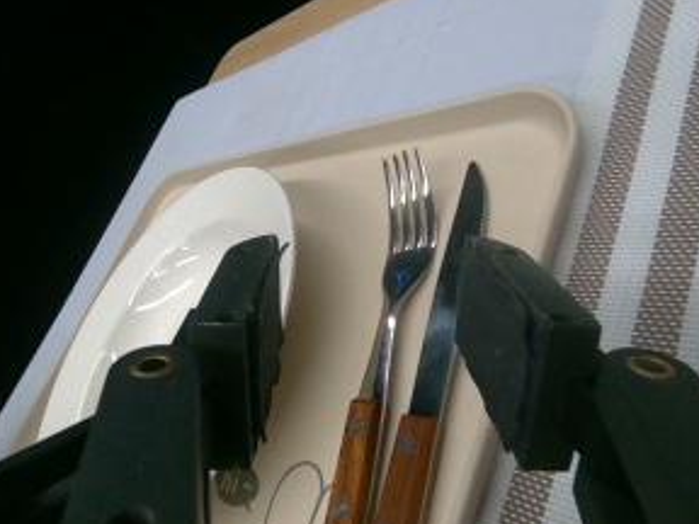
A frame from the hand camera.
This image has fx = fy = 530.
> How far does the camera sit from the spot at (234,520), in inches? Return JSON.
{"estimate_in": 8}
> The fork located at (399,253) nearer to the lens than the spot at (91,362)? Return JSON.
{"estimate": true}
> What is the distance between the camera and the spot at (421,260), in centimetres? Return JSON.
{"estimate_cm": 21}
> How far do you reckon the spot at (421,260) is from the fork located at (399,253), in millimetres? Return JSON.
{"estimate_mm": 13}
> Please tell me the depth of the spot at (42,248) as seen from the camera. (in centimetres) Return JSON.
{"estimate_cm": 106}
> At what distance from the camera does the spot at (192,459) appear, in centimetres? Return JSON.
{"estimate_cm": 6}
